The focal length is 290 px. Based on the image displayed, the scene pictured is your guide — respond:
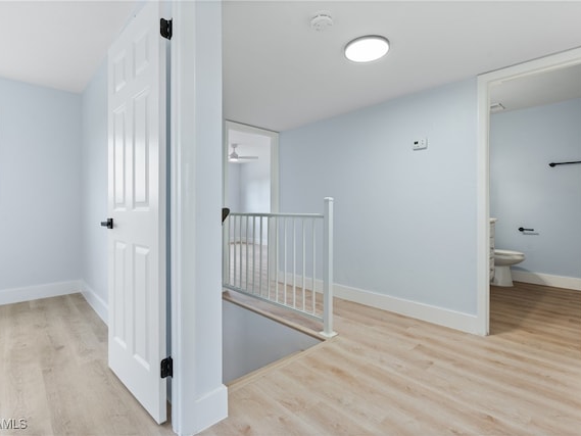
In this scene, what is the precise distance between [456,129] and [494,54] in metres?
0.60

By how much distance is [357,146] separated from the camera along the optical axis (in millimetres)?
3318

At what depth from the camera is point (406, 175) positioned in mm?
2912

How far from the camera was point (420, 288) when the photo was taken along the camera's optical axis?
9.24 feet

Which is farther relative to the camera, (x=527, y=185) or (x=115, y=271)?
(x=527, y=185)

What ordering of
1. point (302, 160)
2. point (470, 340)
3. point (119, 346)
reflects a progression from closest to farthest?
point (119, 346)
point (470, 340)
point (302, 160)

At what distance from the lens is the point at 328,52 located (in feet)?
6.86

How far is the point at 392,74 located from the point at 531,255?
3362 millimetres

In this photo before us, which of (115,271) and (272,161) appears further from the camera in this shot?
(272,161)

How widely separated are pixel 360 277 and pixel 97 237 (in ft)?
8.91

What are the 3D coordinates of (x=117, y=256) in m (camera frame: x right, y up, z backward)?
(-1.03, -0.23, -1.72)

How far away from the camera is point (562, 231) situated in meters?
3.81

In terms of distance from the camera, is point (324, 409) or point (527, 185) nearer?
point (324, 409)

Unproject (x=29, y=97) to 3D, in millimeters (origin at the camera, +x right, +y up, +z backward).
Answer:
(-2794, 1287, -3074)

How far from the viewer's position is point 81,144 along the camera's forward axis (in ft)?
11.1

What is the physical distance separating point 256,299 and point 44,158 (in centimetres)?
282

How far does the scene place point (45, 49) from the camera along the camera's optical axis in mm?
2374

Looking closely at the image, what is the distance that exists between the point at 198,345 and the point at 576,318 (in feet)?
11.3

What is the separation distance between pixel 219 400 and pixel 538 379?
73.7 inches

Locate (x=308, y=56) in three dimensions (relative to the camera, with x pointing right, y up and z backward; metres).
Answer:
(0.13, 1.17, -2.15)

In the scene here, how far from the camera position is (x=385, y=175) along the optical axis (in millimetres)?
3084

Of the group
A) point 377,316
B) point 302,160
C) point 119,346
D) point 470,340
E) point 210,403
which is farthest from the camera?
point 302,160

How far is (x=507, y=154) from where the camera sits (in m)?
4.19
